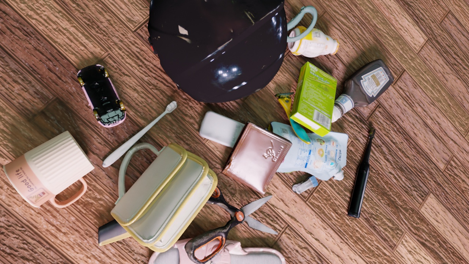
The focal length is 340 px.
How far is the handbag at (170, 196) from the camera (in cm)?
57.2
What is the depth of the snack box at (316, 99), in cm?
71.9
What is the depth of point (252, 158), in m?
0.65
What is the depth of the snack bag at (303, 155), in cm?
72.3
